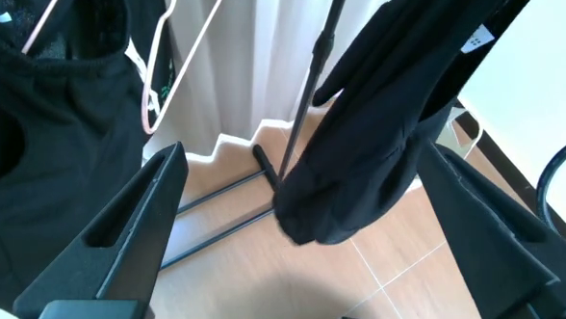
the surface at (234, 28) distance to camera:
80 cm.
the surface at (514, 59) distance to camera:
120 cm.
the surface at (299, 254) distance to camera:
120 cm.
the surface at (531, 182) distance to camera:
137 cm.
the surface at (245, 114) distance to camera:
117 cm.
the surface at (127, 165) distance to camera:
48 cm.
